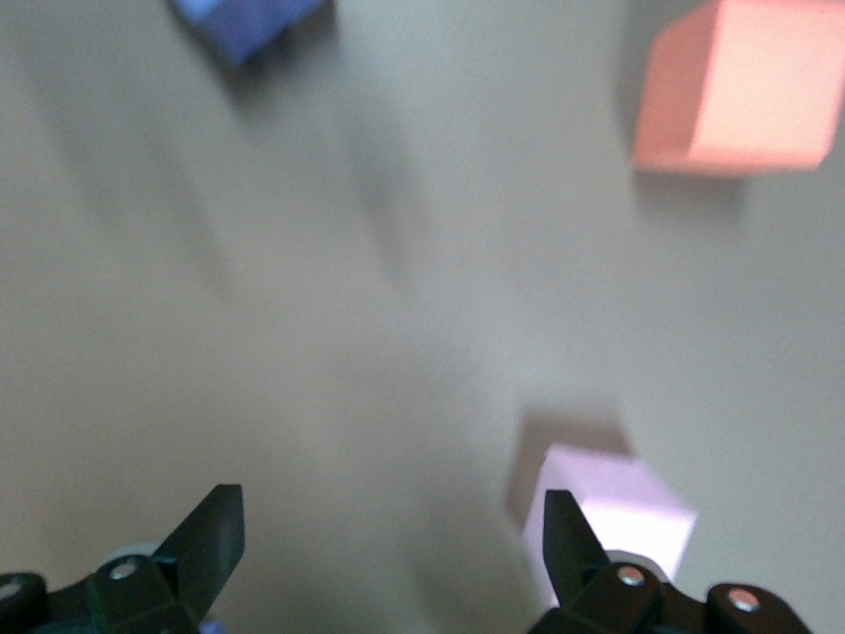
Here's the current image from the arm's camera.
Q1. what in-plane offset gets the end effector aligned with the orange block seen at <743, 89> in the wrist cam view
(in m) Leave out the unit. Use signs: + is right and up.
A1. (+0.142, +0.155)

Q2. What forward advance puts the fingertips level with the orange block seen at <743, 89>, in m? Leave out the unit.
A2. 0.060

Q3. Give the straight-line distance between the blue block seen at <239, 27> and the tool tip. (in m) Leave out the unit.
A3. 0.208

